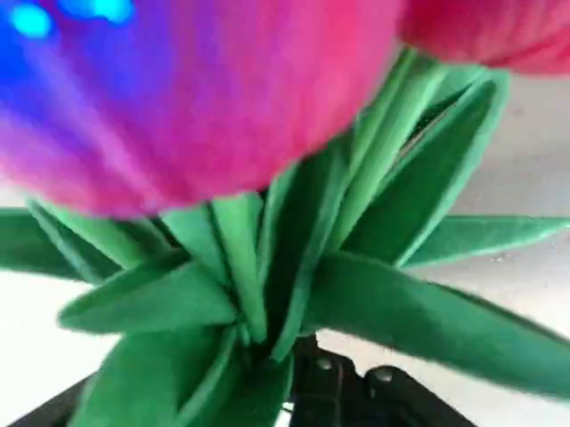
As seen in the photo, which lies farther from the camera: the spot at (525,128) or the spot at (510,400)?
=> the spot at (510,400)
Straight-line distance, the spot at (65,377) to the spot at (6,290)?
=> 15 cm
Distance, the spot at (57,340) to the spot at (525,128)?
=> 34 cm
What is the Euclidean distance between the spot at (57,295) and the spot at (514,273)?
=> 28 cm
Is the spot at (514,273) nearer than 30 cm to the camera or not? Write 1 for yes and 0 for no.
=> 1
